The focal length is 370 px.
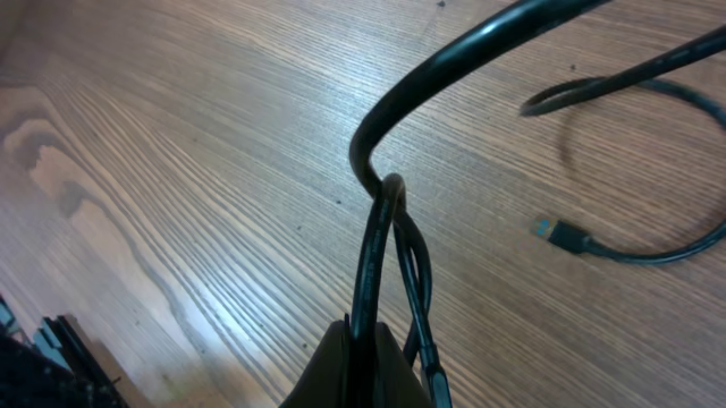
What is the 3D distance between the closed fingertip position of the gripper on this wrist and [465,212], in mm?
171

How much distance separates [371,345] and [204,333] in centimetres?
29.3

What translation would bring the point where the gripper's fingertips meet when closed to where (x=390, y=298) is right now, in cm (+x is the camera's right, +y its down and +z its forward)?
(2.2, 3.2, 16.4)

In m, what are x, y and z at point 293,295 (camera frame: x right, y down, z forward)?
(-0.052, 0.073, 0.291)

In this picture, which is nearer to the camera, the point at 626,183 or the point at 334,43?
the point at 626,183

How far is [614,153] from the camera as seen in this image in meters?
0.218

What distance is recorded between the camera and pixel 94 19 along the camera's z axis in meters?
0.470

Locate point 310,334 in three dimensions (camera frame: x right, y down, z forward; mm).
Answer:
(-37, 100, 280)

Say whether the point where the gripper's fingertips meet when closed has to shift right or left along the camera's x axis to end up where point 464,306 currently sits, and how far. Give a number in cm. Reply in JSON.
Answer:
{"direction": "right", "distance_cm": 6.9}

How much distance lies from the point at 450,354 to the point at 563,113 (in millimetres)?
170

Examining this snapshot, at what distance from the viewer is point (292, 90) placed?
12.68 inches

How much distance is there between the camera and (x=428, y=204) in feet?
0.847

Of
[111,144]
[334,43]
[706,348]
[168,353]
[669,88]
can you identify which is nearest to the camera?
[706,348]

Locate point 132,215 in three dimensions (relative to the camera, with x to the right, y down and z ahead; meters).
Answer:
(-0.238, 0.013, 0.382)

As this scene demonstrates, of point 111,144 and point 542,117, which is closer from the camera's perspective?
point 542,117

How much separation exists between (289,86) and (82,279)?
0.317 metres

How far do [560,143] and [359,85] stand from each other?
0.505ft

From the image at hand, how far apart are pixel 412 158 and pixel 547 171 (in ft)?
0.292

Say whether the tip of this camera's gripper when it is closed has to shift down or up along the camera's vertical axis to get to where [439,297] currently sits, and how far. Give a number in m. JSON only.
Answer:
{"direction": "down", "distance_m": 0.028}

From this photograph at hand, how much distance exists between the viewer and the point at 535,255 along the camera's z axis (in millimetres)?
227

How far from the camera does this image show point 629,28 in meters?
0.224

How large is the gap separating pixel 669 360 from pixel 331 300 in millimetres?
204

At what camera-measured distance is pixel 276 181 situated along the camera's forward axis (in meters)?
0.313

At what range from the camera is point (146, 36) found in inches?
16.46

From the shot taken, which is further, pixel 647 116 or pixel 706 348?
pixel 647 116

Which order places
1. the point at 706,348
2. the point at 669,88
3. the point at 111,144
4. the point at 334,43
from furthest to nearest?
the point at 111,144, the point at 334,43, the point at 669,88, the point at 706,348

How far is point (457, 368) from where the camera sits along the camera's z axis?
0.769 ft
